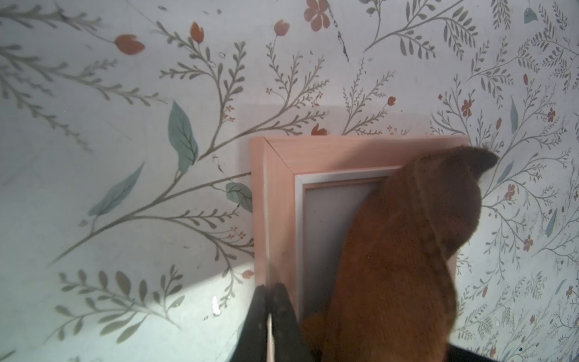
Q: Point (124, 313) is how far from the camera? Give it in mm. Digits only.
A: 89
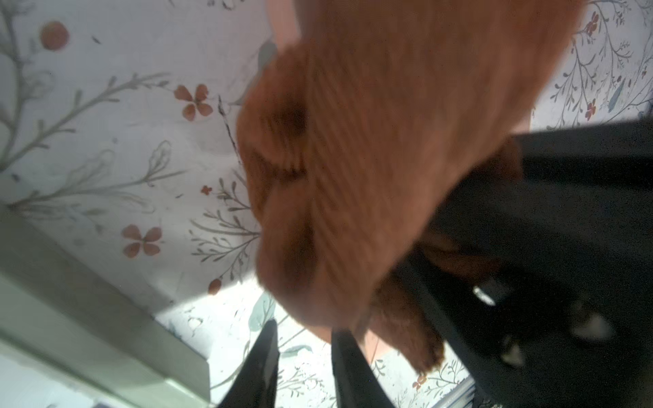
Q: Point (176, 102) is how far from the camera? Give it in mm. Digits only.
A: 81
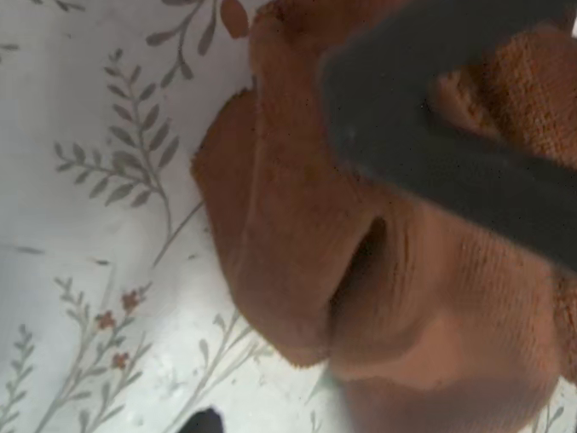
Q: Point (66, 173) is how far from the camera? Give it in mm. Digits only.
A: 145
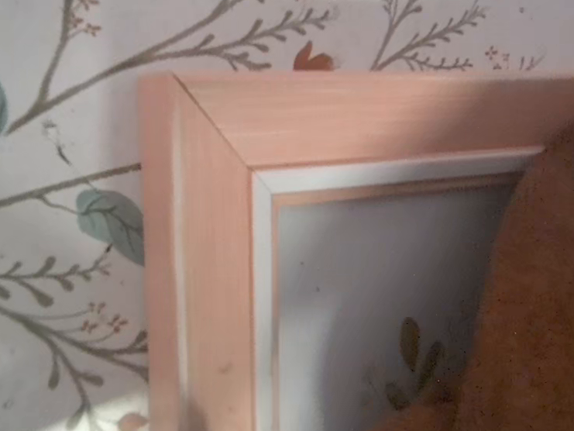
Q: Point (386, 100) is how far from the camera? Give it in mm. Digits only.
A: 114
